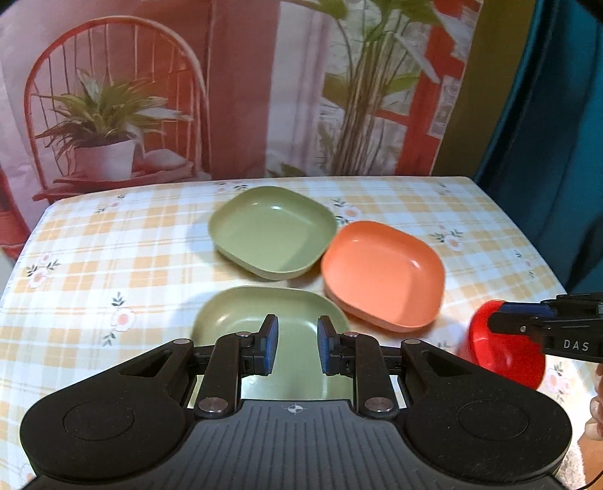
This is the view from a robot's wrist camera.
Looking at this photo, what's the depth of the spot at (209, 339) (inches)? Roughly is fine. Format: JSON
Answer: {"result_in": 10}
Depth of the spot at (323, 80) from the viewer (inches)? Roughly is fine. Format: JSON
Answer: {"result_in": 17}
When you look at this picture and think about how far things are from the camera, which would you say is nearer, the spot at (310, 120) or the spot at (142, 364)? Format: JSON
Answer: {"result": "spot at (142, 364)"}
